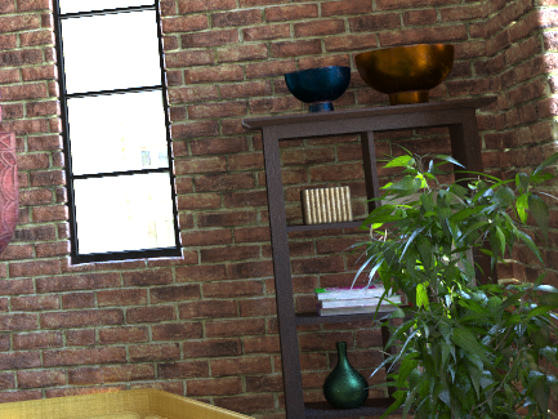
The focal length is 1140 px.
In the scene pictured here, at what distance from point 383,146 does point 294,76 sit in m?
0.52

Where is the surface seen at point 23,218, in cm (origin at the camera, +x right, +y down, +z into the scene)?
(-93, 4, 414)

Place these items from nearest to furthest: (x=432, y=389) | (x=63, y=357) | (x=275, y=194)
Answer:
(x=432, y=389), (x=275, y=194), (x=63, y=357)

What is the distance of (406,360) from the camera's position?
297cm

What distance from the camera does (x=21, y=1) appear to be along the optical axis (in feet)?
13.5

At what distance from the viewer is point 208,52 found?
4156 mm

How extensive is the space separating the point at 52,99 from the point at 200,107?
0.55m

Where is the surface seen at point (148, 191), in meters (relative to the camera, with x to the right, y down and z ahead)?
(-0.48, -0.06, 4.28)

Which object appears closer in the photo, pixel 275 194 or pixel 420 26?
pixel 275 194

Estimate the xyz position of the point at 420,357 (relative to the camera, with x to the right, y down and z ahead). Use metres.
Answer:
(0.34, 0.36, 2.96)

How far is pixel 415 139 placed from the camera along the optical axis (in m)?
4.19

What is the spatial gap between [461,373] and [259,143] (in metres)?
1.47

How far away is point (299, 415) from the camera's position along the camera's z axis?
384 cm

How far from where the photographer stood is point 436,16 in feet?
13.7

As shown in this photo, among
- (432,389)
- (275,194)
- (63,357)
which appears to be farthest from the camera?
(63,357)

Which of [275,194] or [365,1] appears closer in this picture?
[275,194]

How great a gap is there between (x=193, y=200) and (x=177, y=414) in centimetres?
75

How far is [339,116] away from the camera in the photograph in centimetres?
381

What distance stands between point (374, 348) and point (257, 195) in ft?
2.19

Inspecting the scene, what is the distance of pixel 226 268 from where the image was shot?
417 centimetres

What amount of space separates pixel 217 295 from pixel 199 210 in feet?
1.01

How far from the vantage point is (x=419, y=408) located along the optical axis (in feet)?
10.2
